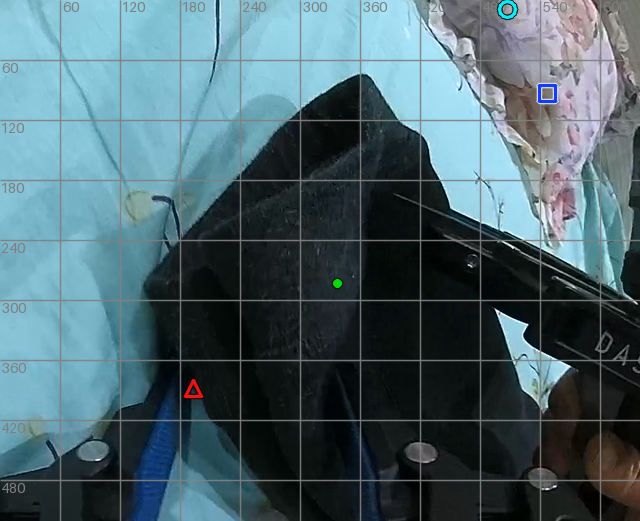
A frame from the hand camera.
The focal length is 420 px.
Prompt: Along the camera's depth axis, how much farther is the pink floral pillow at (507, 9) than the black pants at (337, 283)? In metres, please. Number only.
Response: 0.220

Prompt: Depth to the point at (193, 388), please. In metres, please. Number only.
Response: 0.108

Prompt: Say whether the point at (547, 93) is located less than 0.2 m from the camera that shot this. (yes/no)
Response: No

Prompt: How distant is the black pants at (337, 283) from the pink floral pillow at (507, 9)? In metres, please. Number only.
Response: 0.372

